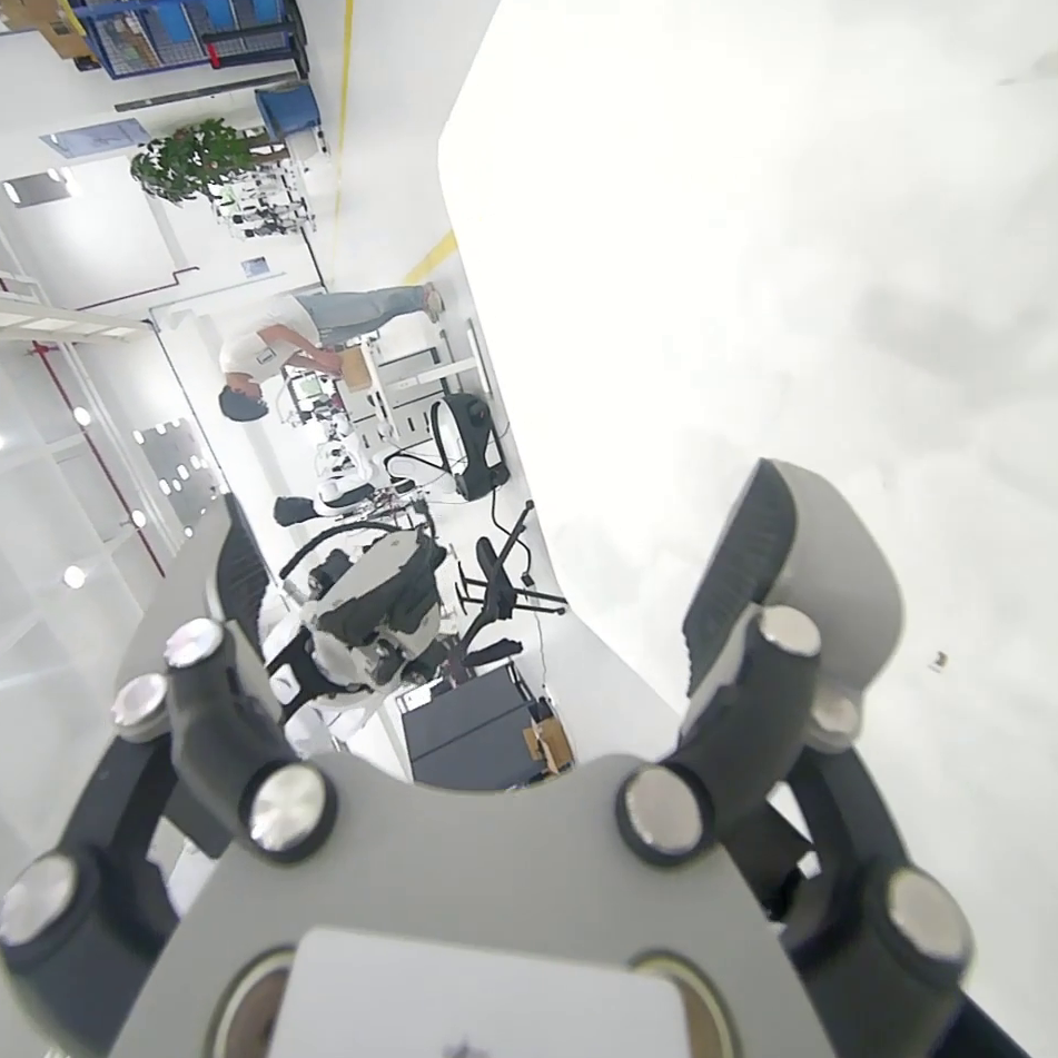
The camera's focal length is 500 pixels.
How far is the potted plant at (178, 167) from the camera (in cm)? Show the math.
Actual span ≈ 109.5 cm
Edges: (141, 186), (244, 134)
Span in pixels = sqrt((244 - 141)^2 + (186 - 134)^2) = 115 px
Depth = focal length * actual span / span in pixels = 500 * 109.5 / 115 = 476.1 cm
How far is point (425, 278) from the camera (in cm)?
340.6
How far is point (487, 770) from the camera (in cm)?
439.5
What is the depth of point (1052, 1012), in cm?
20.2
